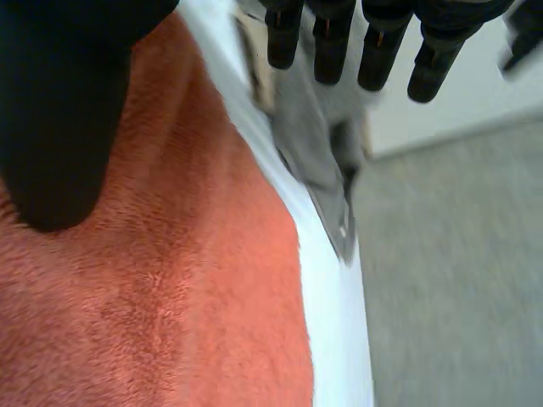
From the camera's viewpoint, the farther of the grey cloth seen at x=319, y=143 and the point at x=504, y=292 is the point at x=504, y=292.
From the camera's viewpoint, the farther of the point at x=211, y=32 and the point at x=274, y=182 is the point at x=274, y=182.
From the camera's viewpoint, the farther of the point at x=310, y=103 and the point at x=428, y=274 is the point at x=428, y=274.
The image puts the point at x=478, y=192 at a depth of 0.69 m.
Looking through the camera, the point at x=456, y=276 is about 0.62 m away.
